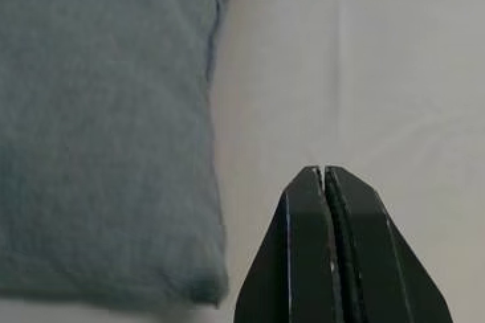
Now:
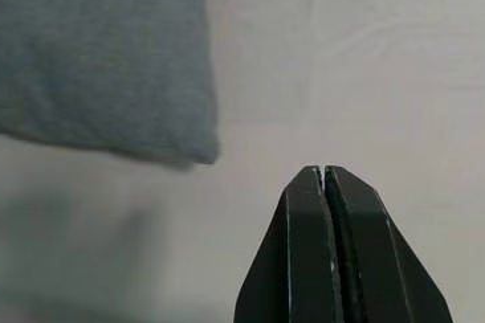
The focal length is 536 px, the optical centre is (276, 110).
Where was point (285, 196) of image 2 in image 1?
on the gripper
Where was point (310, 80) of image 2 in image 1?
hidden
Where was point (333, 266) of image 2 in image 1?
on the gripper
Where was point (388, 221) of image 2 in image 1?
on the gripper
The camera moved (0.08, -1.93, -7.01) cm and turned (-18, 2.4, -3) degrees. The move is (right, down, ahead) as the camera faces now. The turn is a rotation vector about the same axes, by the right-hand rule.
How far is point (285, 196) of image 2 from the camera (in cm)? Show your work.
Match in image 1: it moves with the camera, so can't triangulate
Estimated depth ≈ 9.0 cm
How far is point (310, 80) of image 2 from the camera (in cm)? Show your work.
Match in image 1: hidden, so can't triangulate
Estimated depth ≈ 32.7 cm
